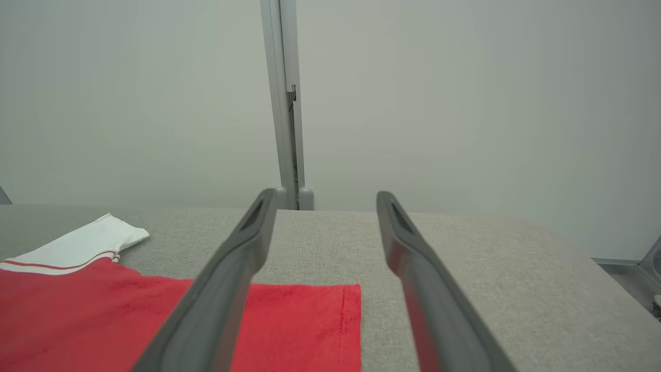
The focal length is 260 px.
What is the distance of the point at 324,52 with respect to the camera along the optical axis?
1.675 feet

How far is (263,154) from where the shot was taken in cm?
63.5

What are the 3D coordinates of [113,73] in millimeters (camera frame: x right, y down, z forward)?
(-498, -255, 561)

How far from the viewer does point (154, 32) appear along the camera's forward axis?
51.3cm

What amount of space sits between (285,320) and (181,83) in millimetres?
573

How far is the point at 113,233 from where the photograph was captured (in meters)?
0.34

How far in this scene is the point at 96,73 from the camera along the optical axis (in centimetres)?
56.2

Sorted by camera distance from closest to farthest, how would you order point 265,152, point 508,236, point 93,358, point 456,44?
point 93,358 < point 508,236 < point 456,44 < point 265,152

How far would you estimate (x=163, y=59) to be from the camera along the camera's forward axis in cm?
53.9

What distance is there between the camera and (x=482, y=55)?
488 mm

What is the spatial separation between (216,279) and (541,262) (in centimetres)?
36.5

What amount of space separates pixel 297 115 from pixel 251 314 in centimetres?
45.3

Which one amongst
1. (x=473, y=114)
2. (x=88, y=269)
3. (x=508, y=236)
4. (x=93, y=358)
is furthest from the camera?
(x=473, y=114)

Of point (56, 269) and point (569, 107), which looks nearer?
point (56, 269)

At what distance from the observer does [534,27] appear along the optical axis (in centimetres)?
45.6

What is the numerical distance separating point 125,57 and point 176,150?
23.0 centimetres

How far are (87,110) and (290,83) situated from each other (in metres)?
0.53

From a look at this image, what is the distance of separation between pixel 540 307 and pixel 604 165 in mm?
591

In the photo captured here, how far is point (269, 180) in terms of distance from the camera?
67.0 cm

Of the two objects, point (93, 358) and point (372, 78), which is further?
point (372, 78)

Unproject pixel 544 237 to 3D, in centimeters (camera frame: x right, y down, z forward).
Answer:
(29.4, 7.3, 33.1)

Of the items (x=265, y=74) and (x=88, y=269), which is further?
(x=265, y=74)

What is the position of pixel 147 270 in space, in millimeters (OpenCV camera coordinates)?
(-199, 95, 271)
